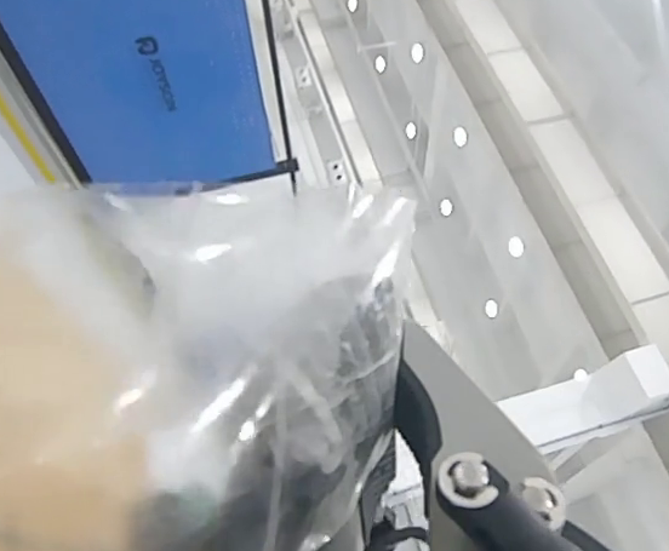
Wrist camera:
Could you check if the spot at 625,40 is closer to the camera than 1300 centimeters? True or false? True
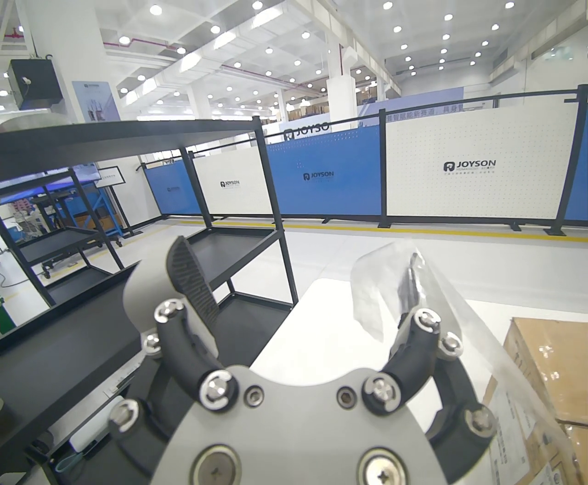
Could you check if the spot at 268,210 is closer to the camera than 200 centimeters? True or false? False
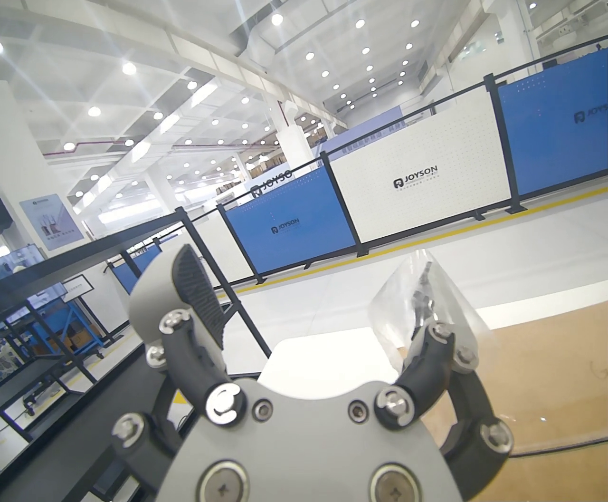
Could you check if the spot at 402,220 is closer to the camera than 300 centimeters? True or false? True
